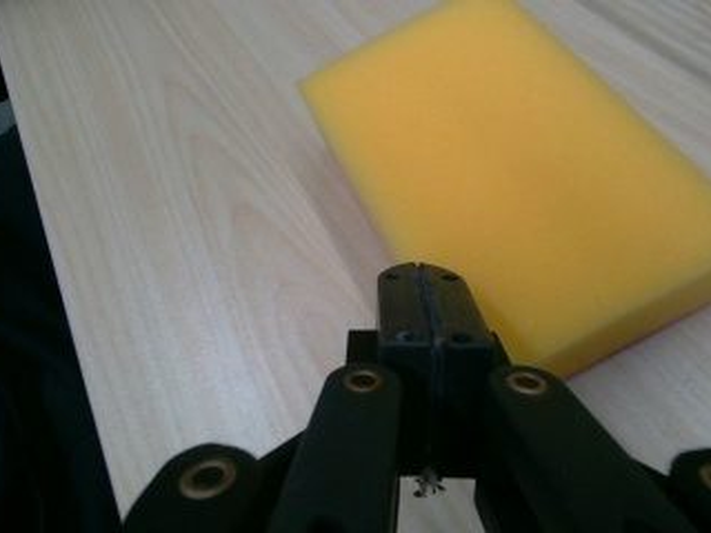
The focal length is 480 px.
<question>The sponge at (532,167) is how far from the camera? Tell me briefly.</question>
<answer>The sponge at (532,167) sits about 11.7cm away.</answer>
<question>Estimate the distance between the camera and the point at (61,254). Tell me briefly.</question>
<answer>About 18.3cm from the camera.</answer>
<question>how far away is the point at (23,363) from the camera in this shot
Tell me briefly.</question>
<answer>23.7cm from the camera.</answer>
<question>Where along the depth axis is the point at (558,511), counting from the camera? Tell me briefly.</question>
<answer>Depth: 4.8cm.</answer>
